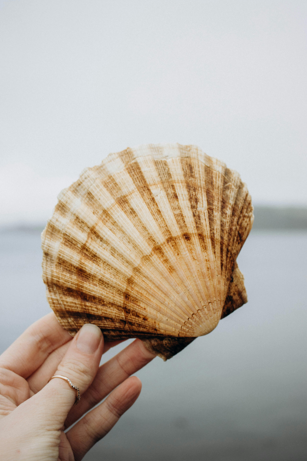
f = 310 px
camera to the gold ring at pixel column 71, row 385 distance pls
Answer in cm.

15.7 cm

Any idea how far the seashell at pixel column 148, row 245 is from the gold ring at pixel column 71, row 385? Answer in cm.

8.0 cm

Checking: how far is the seashell at pixel column 148, row 245 from my camera right now? Answer in cm.

16.2 cm

The spot at pixel column 82, row 203: less than 39 cm from camera?

yes

I'd like to know the distance between the spot at pixel column 207, row 185 and the spot at pixel column 80, row 238. Answer in cm.

7.6 cm

What's the distance from my viewpoint to the spot at pixel column 80, row 238? Answer in cm.

16.9 cm

Is the separation between the spot at pixel column 207, row 185 and the camera under 31 cm?

yes

